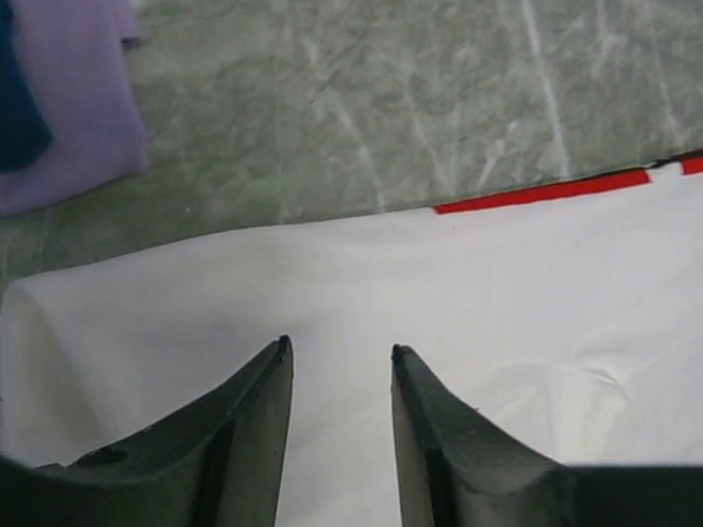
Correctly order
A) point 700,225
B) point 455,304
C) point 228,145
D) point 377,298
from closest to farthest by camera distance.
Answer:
point 228,145, point 377,298, point 455,304, point 700,225

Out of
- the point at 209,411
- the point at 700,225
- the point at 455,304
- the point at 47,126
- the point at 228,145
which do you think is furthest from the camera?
the point at 700,225

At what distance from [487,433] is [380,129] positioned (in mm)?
177

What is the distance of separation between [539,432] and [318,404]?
13.3 centimetres

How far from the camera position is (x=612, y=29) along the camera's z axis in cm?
32.7

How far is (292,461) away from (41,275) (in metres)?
0.111

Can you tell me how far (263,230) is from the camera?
21.4cm

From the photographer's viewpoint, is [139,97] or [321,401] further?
[321,401]

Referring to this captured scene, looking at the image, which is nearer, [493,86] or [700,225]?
[493,86]

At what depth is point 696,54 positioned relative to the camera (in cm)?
37.7

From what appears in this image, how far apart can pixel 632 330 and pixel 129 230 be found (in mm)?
290

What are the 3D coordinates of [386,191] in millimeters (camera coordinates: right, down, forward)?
(15, -30, 244)

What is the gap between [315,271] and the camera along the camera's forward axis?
0.226m

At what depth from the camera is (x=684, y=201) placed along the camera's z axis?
368 millimetres

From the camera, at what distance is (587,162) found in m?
0.316

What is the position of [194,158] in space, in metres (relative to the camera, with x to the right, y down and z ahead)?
(-0.055, -0.037, 0.201)

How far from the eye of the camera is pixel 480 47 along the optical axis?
0.273 metres

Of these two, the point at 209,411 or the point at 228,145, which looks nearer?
the point at 209,411

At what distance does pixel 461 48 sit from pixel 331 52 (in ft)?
0.234

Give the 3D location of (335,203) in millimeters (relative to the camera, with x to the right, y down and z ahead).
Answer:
(-6, -24, 231)

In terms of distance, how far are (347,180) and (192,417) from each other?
155mm

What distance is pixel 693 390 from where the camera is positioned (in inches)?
14.90

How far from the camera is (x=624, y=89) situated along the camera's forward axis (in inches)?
13.14
